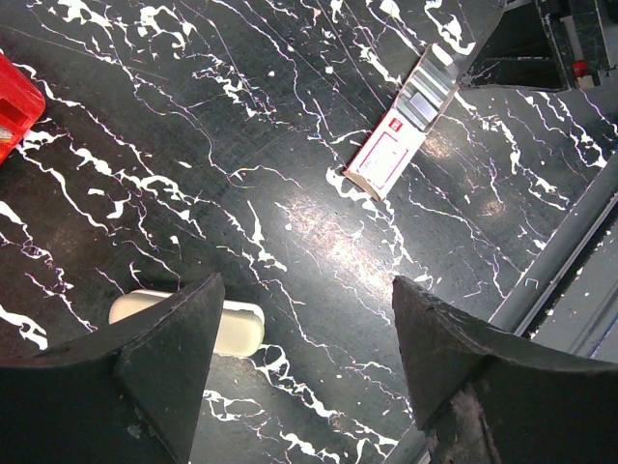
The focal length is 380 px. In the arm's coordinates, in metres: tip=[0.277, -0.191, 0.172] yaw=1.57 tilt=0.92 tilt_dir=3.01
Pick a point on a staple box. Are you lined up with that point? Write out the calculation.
Staple box: pixel (391, 159)
Going straight down, the gripper lands at: (273, 267)
Offset right in the image ≈ 0.095 m
Offset up in the image ≈ 0.089 m
Image right, in the arm's axes = (cos(yaw), sin(yaw)) = (cos(1.57), sin(1.57)) = (0.001, 1.000)
Image up, in the arm's axes = (-sin(yaw), cos(yaw)) = (-1.000, 0.001)
Move = offset right × image right + offset up × image up = 0.095 × (0.001, 1.000) + 0.089 × (-1.000, 0.001) = (-0.089, 0.095) m
Goal = tip + move = (0.277, -0.191) + (-0.089, 0.095) = (0.188, -0.096) m
Distance to move = √((-0.089)² + 0.095²) = 0.130 m
Lined up (within 0.02 m)? 0.130 ≥ 0.02, so no
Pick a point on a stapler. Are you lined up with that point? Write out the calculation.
Stapler: pixel (239, 332)
Going straight down, the gripper lands at: (273, 267)
Offset right in the image ≈ -0.026 m
Offset up in the image ≈ -0.041 m
Image right, in the arm's axes = (cos(yaw), sin(yaw)) = (cos(1.57), sin(1.57)) = (0.001, 1.000)
Image up, in the arm's axes = (-sin(yaw), cos(yaw)) = (-1.000, 0.001)
Move = offset right × image right + offset up × image up = -0.026 × (0.001, 1.000) + (-0.041) × (-1.000, 0.001) = (0.041, -0.026) m
Goal = tip + move = (0.277, -0.191) + (0.041, -0.026) = (0.318, -0.217) m
Distance to move = √(0.041² + (-0.026)²) = 0.049 m
Lined up (within 0.02 m)? 0.049 ≥ 0.02, so no
